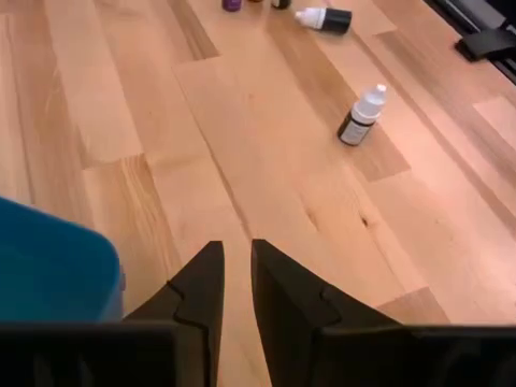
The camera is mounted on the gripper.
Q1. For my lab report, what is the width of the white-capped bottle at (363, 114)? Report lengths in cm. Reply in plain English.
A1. I'd put it at 1.7 centimetres.

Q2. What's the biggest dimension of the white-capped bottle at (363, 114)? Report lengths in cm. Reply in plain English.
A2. It measures roughly 4.7 centimetres.

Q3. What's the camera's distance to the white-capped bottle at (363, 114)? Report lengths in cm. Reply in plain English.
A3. About 23.2 centimetres from the camera.

